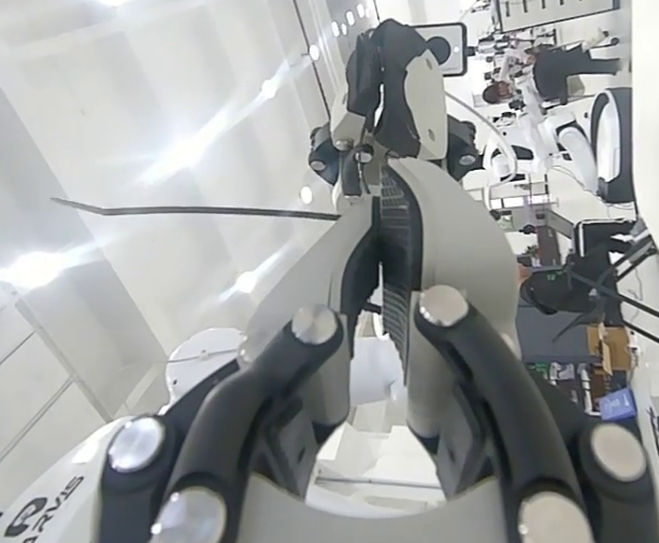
Query: Which one is more in the foreground, the spot at (254, 122) or the spot at (151, 296)?
Result: spot at (151, 296)
Query: How far is the spot at (215, 281) from me, looking through this camera? Measure in m.
Result: 7.49
Query: What distance is there between the spot at (151, 296) and the spot at (267, 156)? Measure in m.
Result: 3.08
